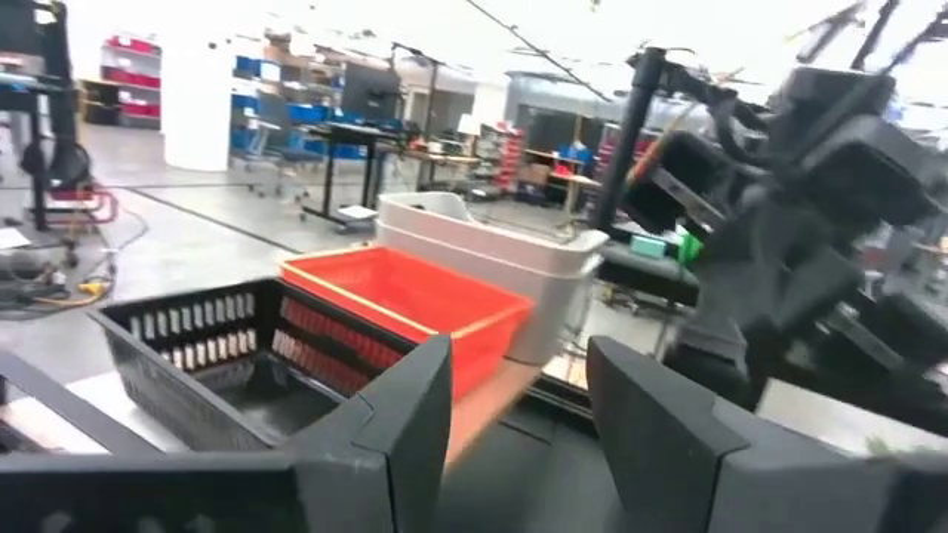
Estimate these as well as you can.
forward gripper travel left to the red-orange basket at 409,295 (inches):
11
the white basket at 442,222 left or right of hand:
left
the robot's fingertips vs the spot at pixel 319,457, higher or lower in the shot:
higher
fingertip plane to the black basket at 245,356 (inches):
7
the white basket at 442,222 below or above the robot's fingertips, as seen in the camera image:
above
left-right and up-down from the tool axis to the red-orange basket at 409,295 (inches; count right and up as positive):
-3, -4
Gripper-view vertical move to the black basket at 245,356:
down
